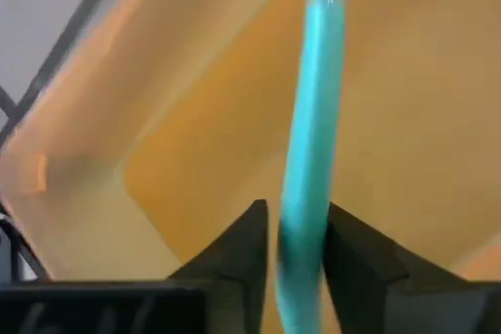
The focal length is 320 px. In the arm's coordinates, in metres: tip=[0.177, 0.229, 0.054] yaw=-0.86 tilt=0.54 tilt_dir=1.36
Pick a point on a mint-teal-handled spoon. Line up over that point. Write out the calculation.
Mint-teal-handled spoon: at (308, 145)
Spot straight below the gripper: (294, 214)
Gap right in the image ≈ 0.010 m
Gap up in the image ≈ 0.021 m
Image right, in the arm's axes = (cos(yaw), sin(yaw)) = (cos(-0.86), sin(-0.86)) = (0.652, -0.758)
Image up, in the arm's axes = (-sin(yaw), cos(yaw)) = (0.758, 0.652)
Move = gap right * image right + gap up * image up = 0.010 * (0.652, -0.758) + 0.021 * (0.758, 0.652) = (0.022, 0.006) m
Goal = tip + move = (0.177, 0.229) + (0.022, 0.006) = (0.199, 0.235) m
Distance to move = sqrt(0.022^2 + 0.006^2) = 0.023 m
Lined up already (within 0.02 m)? 0.023 >= 0.02, so no
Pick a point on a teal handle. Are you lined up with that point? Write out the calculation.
Teal handle: at (300, 214)
Spot straight below the gripper: (294, 214)
Gap right in the image ≈ 0.007 m
Gap up in the image ≈ 0.002 m
Image right, in the arm's axes = (cos(yaw), sin(yaw)) = (cos(-0.86), sin(-0.86)) = (0.652, -0.758)
Image up, in the arm's axes = (-sin(yaw), cos(yaw)) = (0.758, 0.652)
Move = gap right * image right + gap up * image up = 0.007 * (0.652, -0.758) + 0.002 * (0.758, 0.652) = (0.006, -0.004) m
Goal = tip + move = (0.177, 0.229) + (0.006, -0.004) = (0.183, 0.225) m
Distance to move = sqrt(0.006^2 + (-0.004)^2) = 0.007 m
Lined up (within 0.02 m)? 0.007 < 0.02, so yes
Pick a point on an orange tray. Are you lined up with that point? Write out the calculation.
Orange tray: at (441, 125)
Spot straight below the gripper: (294, 214)
Gap right in the image ≈ 0.055 m
Gap up in the image ≈ 0.036 m
Image right, in the arm's axes = (cos(yaw), sin(yaw)) = (cos(-0.86), sin(-0.86)) = (0.652, -0.758)
Image up, in the arm's axes = (-sin(yaw), cos(yaw)) = (0.758, 0.652)
Move = gap right * image right + gap up * image up = 0.055 * (0.652, -0.758) + 0.036 * (0.758, 0.652) = (0.063, -0.018) m
Goal = tip + move = (0.177, 0.229) + (0.063, -0.018) = (0.240, 0.211) m
Distance to move = sqrt(0.063^2 + (-0.018)^2) = 0.066 m
Lined up (within 0.02 m)? 0.066 >= 0.02, so no
